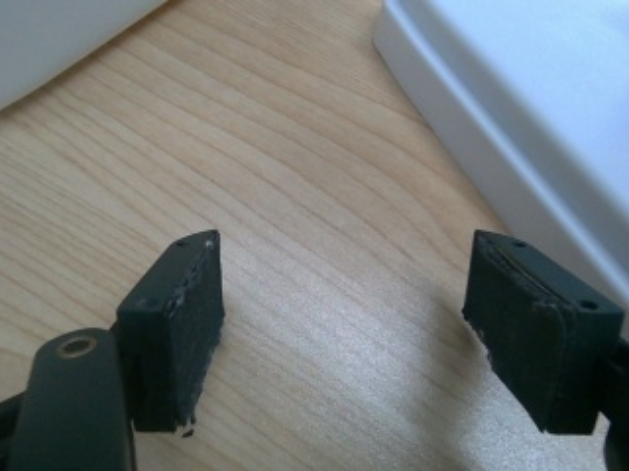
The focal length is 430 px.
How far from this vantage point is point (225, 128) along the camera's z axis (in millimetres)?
139

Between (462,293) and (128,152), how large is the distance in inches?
4.26

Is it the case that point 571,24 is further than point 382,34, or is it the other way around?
point 382,34

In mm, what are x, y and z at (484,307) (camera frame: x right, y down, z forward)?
(35, 15, 88)

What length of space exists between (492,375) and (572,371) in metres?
0.042

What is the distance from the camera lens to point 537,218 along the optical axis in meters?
0.113

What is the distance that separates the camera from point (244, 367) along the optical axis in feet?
0.338

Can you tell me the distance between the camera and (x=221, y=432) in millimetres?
96

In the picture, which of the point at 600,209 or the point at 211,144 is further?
the point at 211,144

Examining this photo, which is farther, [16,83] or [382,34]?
[382,34]

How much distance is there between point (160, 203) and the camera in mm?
124

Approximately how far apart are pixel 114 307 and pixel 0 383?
0.030 meters

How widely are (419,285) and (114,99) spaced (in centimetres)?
11.6

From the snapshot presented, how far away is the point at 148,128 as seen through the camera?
0.138 meters

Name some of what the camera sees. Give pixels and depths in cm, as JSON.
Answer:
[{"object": "lid", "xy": [580, 128], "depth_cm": 10.7}]

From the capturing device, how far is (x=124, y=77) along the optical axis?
0.148 m

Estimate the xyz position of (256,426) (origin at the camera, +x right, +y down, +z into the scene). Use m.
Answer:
(-0.013, 0.044, 0.097)

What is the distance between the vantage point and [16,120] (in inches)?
5.36
